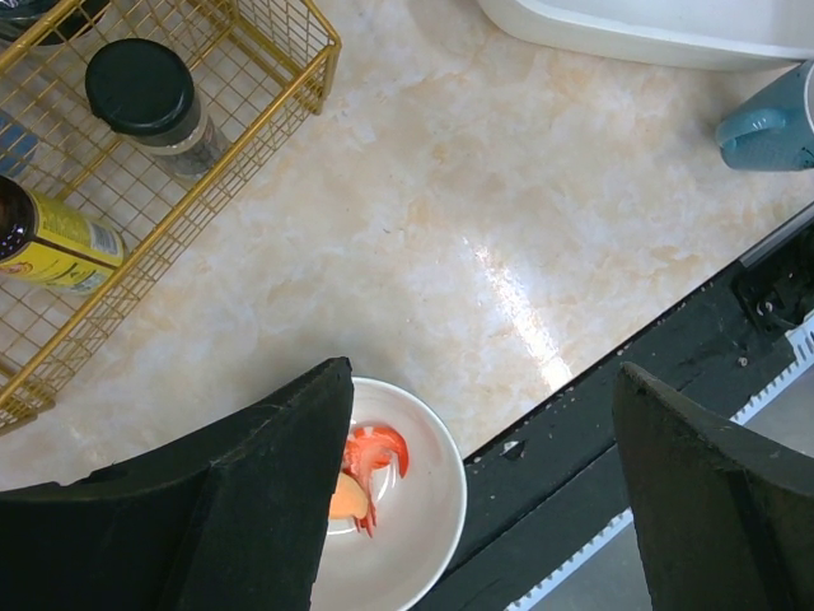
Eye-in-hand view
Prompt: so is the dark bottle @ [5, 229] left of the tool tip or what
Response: yes

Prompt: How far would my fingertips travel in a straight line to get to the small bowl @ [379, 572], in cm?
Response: 27.0 centimetres

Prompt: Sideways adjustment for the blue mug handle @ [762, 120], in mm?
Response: 213 millimetres to the right

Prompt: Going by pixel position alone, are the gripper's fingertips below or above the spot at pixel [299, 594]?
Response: above

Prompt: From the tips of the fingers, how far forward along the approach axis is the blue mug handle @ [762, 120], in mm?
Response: 288 millimetres

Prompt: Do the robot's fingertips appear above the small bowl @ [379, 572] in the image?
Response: yes

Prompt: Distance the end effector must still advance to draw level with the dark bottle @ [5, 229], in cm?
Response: 7.7 centimetres

